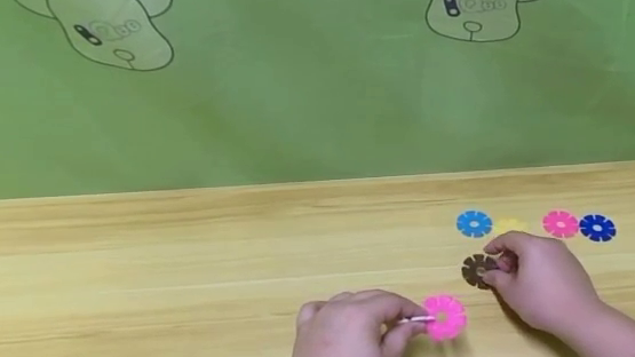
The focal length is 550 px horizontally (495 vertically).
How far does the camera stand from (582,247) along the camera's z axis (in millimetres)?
586

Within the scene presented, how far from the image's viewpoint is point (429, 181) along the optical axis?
0.668 meters

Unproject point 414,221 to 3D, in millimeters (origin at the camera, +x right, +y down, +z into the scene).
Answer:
(115, 57, 644)

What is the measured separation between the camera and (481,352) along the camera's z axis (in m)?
0.524

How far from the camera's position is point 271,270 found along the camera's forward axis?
0.616m

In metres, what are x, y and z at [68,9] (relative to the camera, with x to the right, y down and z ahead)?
(-0.197, -0.153, 0.490)

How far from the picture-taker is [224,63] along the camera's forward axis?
1.805 feet

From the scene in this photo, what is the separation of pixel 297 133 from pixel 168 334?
0.266 meters

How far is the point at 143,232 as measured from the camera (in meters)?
0.668

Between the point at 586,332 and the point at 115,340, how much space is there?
0.443 meters

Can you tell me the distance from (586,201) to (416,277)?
245 mm

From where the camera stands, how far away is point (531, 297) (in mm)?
472

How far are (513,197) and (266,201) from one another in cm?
29.9

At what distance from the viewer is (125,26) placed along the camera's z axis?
1.644 feet

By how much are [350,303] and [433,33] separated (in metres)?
0.286

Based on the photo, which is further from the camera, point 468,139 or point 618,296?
point 468,139

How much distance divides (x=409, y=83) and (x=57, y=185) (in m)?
0.424

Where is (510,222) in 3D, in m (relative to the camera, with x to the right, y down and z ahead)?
(0.225, 0.058, 0.622)

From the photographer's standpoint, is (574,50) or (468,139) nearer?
(574,50)

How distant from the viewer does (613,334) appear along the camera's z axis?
1.372ft
